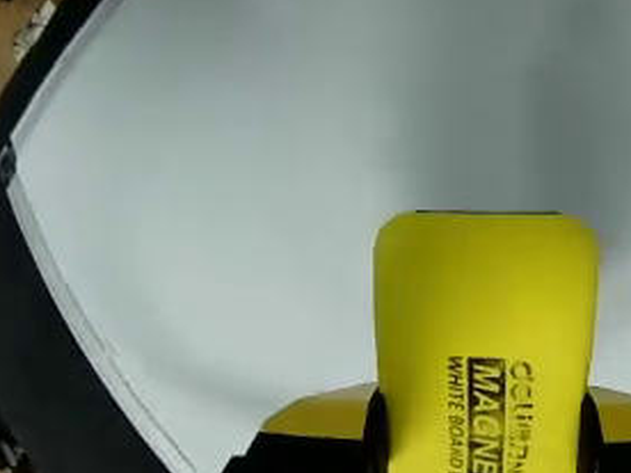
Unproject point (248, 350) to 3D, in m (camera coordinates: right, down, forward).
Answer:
(-0.031, 0.049, 0.207)

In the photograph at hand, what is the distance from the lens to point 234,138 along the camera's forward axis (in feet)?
0.66

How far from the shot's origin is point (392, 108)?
0.576 ft

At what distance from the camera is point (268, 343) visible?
203 millimetres

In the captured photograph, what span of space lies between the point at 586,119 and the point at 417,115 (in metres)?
0.06

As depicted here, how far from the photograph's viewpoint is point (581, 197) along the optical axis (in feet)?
0.51

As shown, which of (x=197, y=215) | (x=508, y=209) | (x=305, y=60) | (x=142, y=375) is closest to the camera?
(x=508, y=209)

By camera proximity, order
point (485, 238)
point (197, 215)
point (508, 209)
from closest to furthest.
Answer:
point (485, 238) < point (508, 209) < point (197, 215)

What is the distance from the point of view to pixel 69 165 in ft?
0.79

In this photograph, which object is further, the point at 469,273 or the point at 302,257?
the point at 302,257

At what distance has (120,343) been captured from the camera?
23.5 cm

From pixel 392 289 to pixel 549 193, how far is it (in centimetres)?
9.6

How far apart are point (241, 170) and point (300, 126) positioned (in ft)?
0.10

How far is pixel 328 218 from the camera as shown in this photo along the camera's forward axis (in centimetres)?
18.8

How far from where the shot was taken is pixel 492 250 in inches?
3.53

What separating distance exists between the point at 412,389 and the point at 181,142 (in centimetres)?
15.8

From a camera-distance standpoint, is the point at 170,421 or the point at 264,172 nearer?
the point at 264,172

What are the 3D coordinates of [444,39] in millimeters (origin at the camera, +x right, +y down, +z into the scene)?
(46, -74, 167)

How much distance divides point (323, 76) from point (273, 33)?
1.25 inches

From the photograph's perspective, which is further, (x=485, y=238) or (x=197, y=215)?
(x=197, y=215)

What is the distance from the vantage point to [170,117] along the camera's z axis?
0.21m

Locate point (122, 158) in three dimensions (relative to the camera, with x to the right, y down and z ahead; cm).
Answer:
(-9.8, -3.4, 22.4)

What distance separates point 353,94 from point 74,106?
16.2 cm
